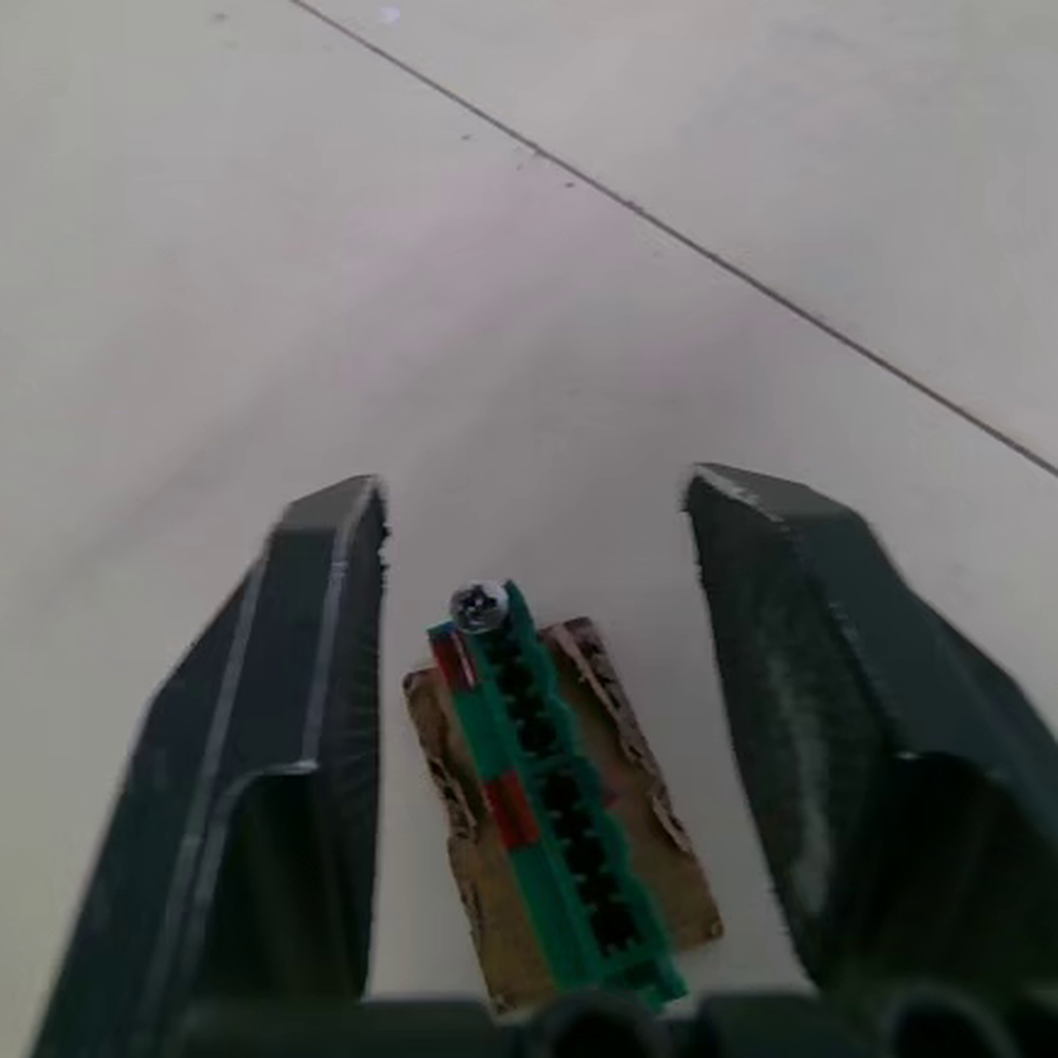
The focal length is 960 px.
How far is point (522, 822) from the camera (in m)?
0.107
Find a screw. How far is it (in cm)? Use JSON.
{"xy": [479, 605], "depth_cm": 11.9}
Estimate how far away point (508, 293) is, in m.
0.163
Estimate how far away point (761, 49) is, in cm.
18.6
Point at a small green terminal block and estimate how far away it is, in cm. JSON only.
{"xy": [598, 927], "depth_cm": 9.9}
